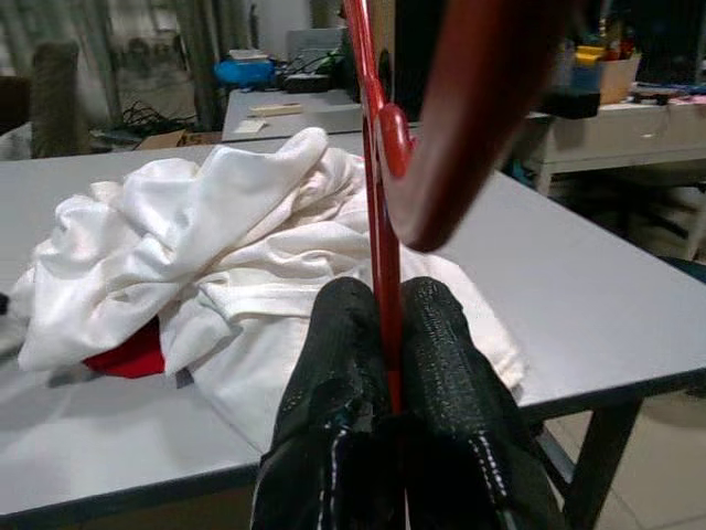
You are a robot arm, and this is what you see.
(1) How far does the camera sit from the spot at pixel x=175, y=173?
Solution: ~27.9 cm
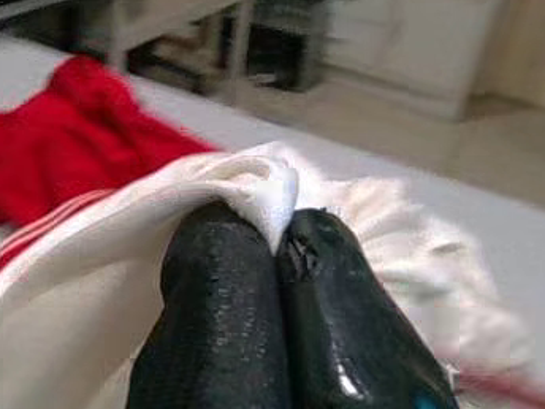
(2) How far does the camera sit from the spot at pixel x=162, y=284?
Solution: ~7.7 cm
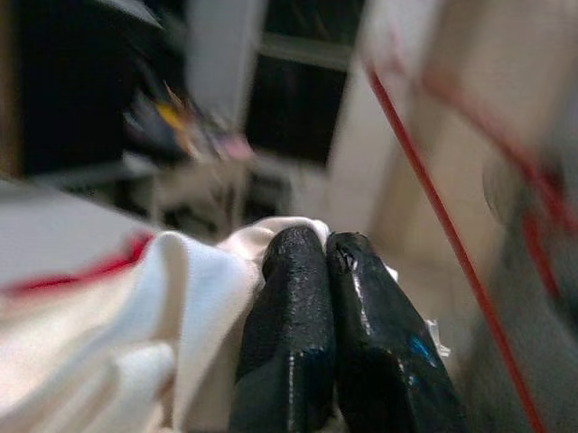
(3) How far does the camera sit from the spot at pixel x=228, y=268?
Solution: ~8.2 cm
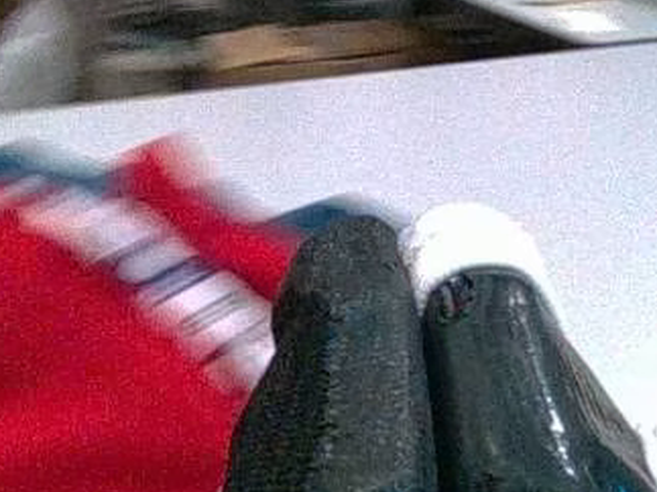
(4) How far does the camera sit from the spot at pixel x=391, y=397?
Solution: ~6.4 cm
